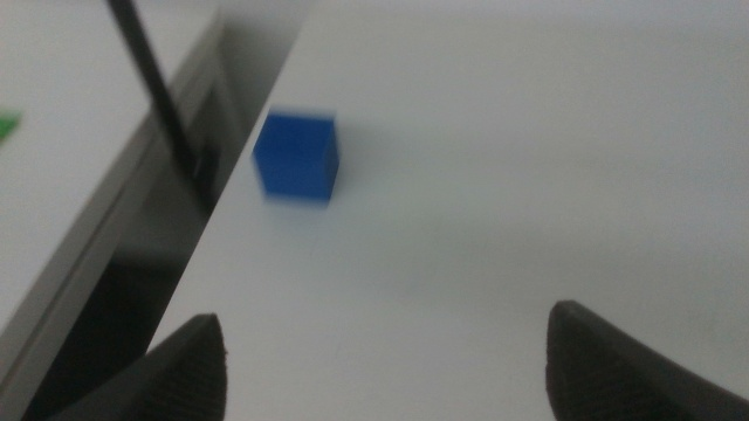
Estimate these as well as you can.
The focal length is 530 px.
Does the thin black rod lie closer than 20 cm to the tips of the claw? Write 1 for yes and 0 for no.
0

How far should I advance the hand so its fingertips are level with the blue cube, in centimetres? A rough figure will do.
26 cm

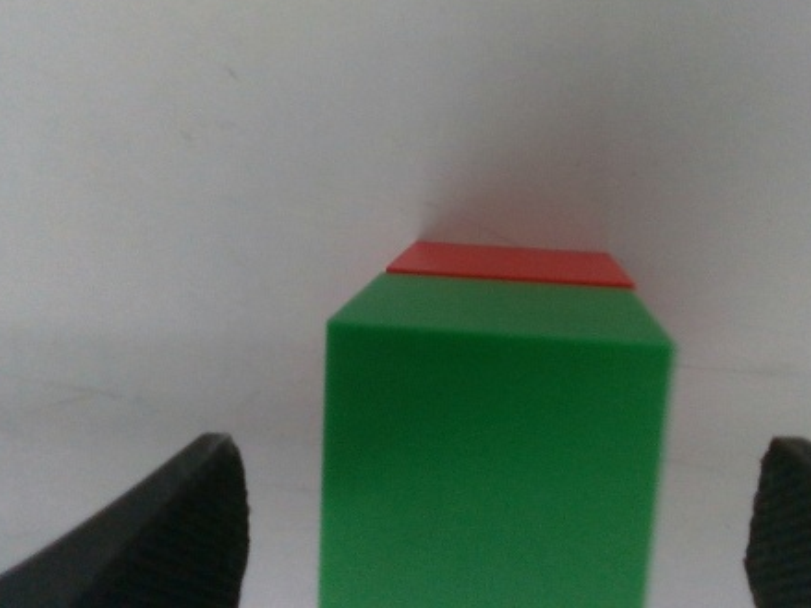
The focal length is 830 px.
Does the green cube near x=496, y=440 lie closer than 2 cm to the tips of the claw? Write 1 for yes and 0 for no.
1

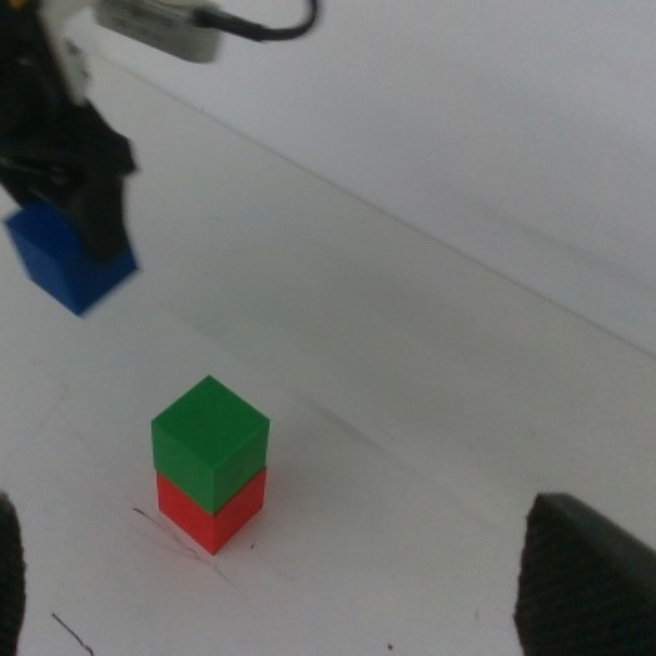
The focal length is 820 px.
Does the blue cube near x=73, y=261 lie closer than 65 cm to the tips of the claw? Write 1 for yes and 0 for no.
1

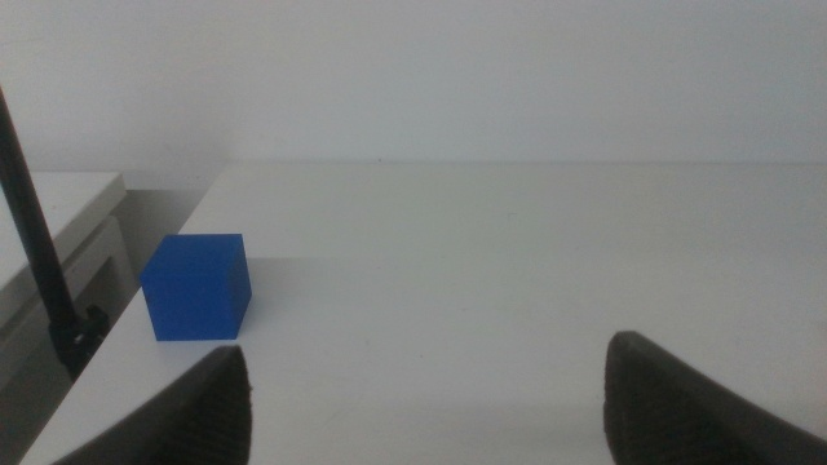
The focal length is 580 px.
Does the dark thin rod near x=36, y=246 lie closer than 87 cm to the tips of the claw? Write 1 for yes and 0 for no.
1

